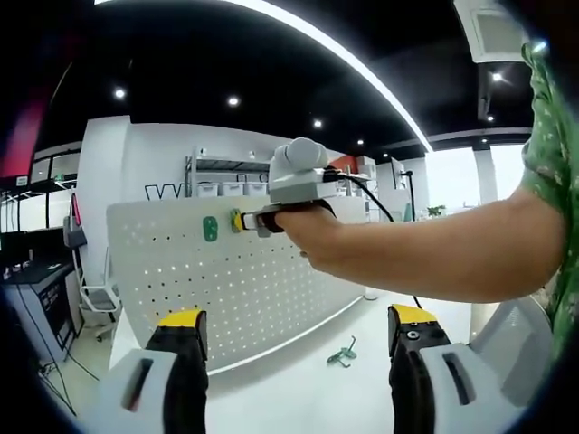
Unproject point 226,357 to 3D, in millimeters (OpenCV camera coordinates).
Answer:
(-146, 294, 317)

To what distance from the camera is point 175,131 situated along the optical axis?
2174mm

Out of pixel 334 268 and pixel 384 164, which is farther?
pixel 384 164

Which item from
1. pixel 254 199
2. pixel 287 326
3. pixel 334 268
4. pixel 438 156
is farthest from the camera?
pixel 438 156

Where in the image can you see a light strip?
(344,56)

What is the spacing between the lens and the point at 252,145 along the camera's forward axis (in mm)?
3050

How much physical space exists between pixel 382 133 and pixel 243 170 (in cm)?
353.7

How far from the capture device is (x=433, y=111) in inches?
105.07

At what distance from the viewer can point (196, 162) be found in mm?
1990

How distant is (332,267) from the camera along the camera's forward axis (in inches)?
7.42

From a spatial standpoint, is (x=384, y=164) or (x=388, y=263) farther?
(x=384, y=164)

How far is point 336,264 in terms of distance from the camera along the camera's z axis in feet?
0.60

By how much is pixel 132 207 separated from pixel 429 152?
21.524ft

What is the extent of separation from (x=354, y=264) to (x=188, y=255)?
0.872 ft

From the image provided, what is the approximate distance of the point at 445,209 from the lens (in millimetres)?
3032

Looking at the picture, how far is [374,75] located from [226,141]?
2344 mm

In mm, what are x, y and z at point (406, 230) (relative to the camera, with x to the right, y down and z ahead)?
(100, 8, 150)

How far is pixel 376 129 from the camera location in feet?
12.77
